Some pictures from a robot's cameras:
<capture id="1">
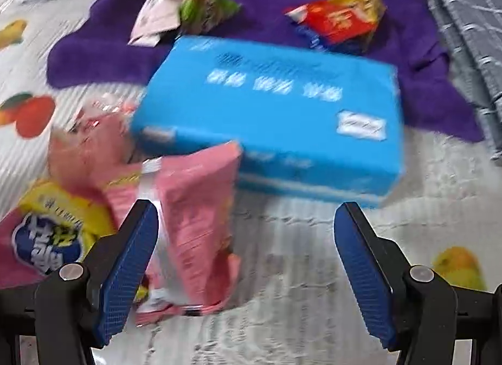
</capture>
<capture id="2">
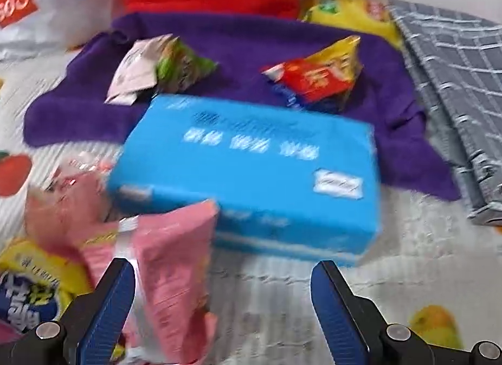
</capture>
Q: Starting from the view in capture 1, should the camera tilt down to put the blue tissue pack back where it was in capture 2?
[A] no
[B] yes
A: [A]
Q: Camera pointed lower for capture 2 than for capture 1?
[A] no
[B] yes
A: [A]
